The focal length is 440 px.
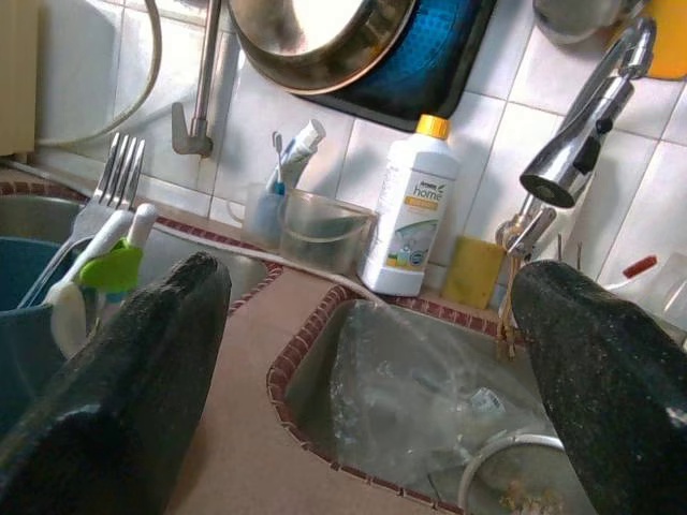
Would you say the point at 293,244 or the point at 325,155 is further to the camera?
the point at 325,155

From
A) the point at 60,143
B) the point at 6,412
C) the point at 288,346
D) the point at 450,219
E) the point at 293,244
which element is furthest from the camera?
the point at 60,143

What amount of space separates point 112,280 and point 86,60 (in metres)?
0.655

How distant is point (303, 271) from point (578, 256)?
36.5 cm

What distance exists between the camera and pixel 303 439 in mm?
266

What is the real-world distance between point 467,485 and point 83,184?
682 mm

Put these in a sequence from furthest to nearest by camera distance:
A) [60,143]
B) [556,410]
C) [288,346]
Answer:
[60,143] → [288,346] → [556,410]

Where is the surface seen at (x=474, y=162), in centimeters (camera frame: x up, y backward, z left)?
(11.8, -58.3, -17.7)

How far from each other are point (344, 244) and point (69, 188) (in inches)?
17.02

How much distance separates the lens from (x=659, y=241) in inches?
21.81

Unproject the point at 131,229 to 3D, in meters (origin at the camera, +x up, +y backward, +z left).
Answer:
(0.008, -0.164, 0.082)

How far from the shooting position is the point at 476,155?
1.906 feet

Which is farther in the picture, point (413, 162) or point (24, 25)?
point (24, 25)

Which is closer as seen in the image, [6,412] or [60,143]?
[6,412]

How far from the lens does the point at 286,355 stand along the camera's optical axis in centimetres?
35.5

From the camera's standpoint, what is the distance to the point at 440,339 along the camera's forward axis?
528mm

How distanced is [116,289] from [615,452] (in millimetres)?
180

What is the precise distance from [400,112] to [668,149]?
33.5 cm

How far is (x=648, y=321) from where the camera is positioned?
6.8 cm

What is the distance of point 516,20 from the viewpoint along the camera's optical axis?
1.767ft

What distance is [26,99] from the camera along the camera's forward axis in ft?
2.145

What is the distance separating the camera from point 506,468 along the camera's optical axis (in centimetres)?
45.1

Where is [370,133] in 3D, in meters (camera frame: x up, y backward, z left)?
(0.163, -0.606, -0.037)
